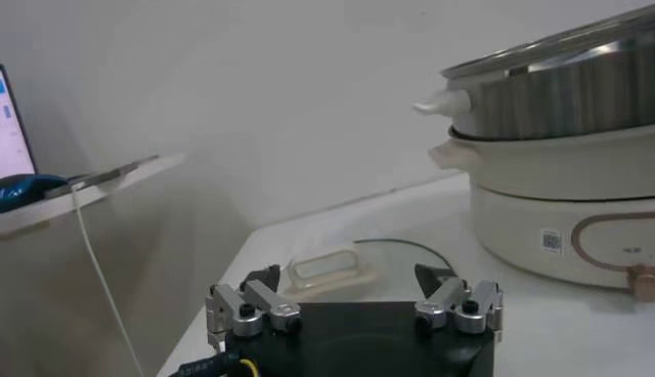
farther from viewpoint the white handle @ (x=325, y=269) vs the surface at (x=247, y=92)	the surface at (x=247, y=92)
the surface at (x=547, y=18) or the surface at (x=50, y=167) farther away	the surface at (x=50, y=167)
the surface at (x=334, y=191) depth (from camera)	29.4in
